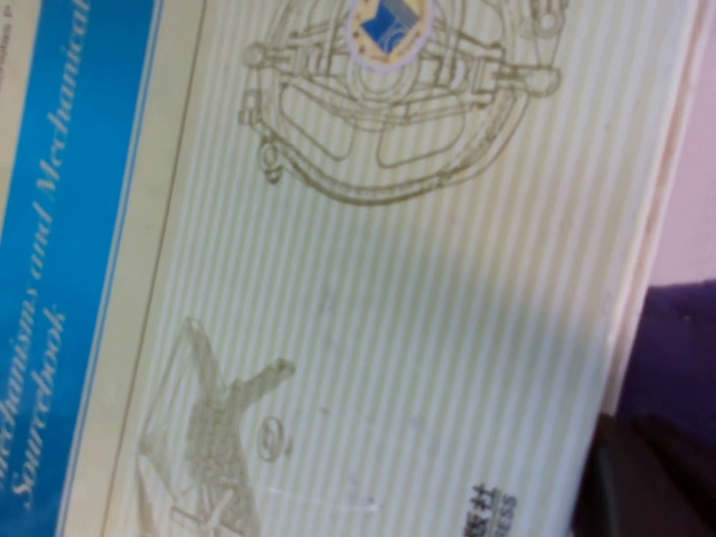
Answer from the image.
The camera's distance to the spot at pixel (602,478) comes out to 10.3 centimeters.
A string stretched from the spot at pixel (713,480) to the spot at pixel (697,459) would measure 0.6 centimeters.
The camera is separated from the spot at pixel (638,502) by 8.6 centimeters.
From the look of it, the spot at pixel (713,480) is 9.1 centimeters from the camera.
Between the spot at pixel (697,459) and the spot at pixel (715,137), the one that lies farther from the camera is the spot at pixel (715,137).
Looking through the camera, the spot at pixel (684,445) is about 10.2 centimeters away.
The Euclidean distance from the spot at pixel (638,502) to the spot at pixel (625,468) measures 0.9 centimeters.
